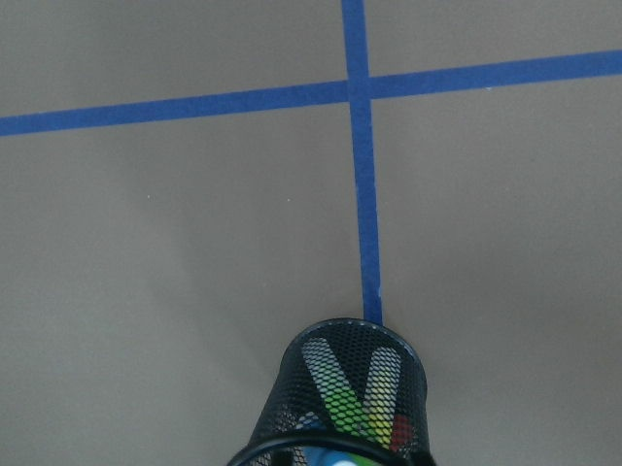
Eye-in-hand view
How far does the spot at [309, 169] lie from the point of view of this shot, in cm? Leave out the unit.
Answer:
22.6
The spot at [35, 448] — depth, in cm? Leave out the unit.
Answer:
31.5
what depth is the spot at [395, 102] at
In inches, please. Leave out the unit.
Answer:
8.3
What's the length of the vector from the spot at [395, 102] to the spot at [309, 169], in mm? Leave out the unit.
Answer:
52
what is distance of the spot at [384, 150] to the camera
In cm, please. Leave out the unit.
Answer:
21.8
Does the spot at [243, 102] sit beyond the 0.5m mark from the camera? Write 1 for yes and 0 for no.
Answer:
0
